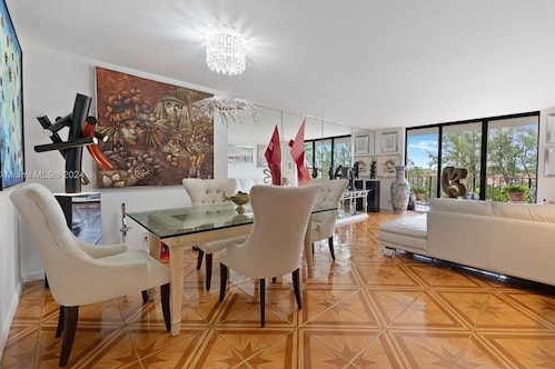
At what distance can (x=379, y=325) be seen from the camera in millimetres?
1853

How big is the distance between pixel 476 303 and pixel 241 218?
2.07 meters

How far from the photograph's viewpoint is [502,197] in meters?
5.45

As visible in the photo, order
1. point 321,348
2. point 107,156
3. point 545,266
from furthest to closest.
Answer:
point 107,156 > point 545,266 > point 321,348

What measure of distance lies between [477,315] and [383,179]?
218 inches

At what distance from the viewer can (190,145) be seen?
3.80m

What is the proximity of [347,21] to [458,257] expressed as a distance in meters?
2.54

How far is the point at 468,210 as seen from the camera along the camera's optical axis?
2.54 metres

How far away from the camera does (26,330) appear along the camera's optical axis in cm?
195

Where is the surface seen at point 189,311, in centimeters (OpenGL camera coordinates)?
(-66, -97, -213)

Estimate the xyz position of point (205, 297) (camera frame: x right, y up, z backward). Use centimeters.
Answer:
(-60, -96, -236)

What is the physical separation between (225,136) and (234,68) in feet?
6.17

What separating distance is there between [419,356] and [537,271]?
5.14ft

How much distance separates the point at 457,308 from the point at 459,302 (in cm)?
12

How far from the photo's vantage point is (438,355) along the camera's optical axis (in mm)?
1531

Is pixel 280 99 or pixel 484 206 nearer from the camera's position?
pixel 484 206

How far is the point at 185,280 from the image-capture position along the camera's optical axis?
2716mm

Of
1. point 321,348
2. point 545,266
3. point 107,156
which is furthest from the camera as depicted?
point 107,156

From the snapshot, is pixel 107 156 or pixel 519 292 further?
pixel 107 156

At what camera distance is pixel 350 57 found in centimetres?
271

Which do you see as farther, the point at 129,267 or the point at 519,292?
the point at 519,292

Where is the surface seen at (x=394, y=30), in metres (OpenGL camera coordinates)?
(1.01, 1.32, -2.15)

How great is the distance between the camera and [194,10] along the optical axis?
6.59 feet
